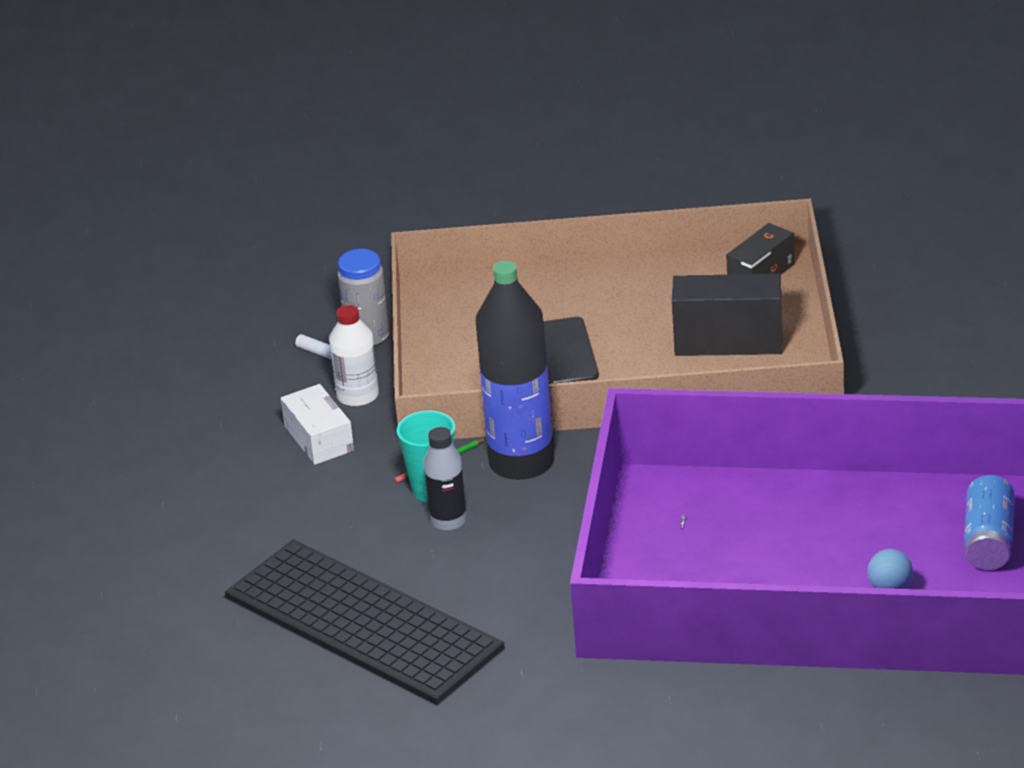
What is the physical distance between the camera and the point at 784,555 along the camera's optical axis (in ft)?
14.67

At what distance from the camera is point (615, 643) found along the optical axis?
432.1 centimetres

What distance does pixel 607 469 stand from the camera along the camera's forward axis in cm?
451.7

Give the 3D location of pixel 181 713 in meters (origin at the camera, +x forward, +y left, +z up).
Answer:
(4.313, 0.407, -0.405)

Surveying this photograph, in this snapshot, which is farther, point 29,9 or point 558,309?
point 29,9

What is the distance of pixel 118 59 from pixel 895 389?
152.3 centimetres

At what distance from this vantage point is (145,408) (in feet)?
15.85

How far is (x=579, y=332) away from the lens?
4884 mm

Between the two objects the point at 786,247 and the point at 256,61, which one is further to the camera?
the point at 256,61

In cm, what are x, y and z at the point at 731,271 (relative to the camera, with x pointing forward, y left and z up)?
(494.0, -30.9, 15.9)

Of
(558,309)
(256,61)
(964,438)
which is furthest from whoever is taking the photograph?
(256,61)

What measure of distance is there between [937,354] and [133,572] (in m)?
1.14

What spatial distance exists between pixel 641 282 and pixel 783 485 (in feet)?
1.69

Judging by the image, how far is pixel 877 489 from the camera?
456.7cm

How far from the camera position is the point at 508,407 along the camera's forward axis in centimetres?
457.3

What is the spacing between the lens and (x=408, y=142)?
533.6 cm

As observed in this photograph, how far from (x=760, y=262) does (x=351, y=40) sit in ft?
3.22

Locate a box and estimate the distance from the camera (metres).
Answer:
[763,252], 4.926 metres
